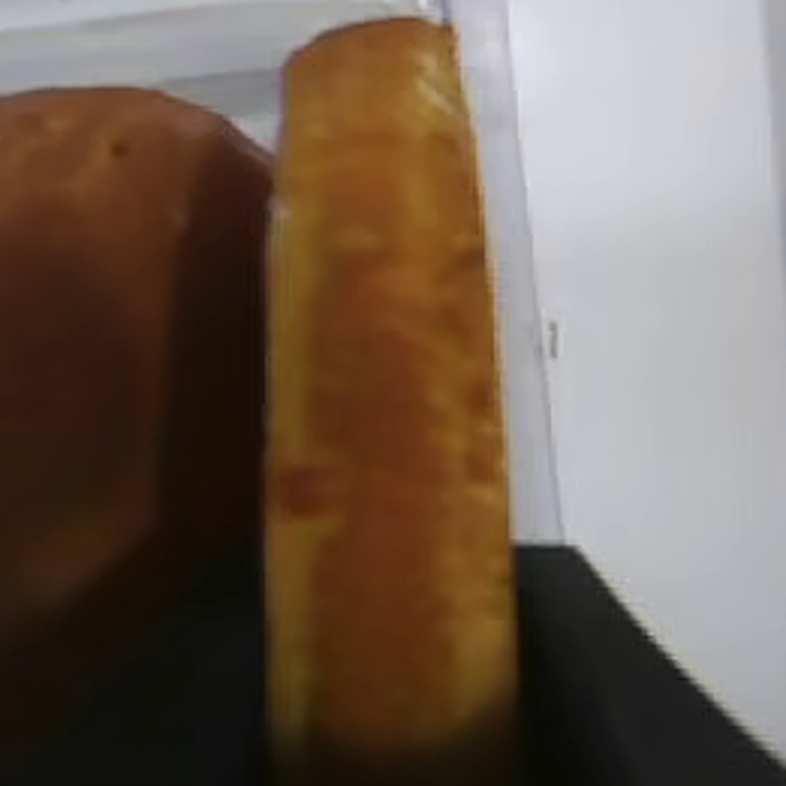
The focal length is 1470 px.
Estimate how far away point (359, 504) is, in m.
0.10
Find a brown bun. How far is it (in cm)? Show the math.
Position in the image: (393, 591)
Edge pixels: (269, 556), (510, 551)
Apparent span = sqrt((510 - 269)**2 + (556 - 551)**2) = 241 px
Actual span ~ 1.6 cm
Depth = focal length * actual span / apparent span = 1470 * 1.6 / 241 = 9.8 cm
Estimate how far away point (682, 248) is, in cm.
18.9
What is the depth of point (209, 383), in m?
0.12
